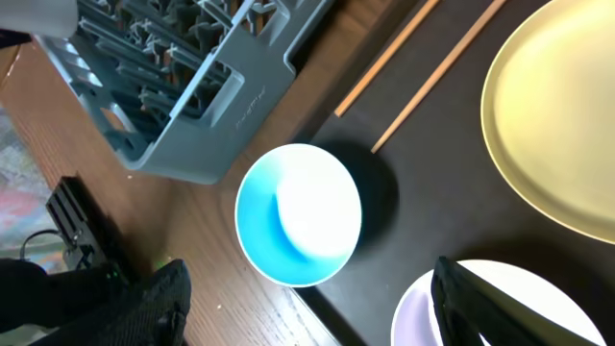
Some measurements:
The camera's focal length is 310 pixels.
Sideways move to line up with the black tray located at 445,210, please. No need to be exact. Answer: 0.11m to the right
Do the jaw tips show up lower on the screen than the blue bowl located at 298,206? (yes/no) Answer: yes
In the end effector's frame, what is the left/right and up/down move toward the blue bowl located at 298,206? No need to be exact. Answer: 0.01m to the left / 0.09m down
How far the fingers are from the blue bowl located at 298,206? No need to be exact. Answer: approx. 0.21m
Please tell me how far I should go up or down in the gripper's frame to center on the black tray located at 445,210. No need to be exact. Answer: 0.06m down
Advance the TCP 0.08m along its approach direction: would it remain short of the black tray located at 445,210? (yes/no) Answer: yes
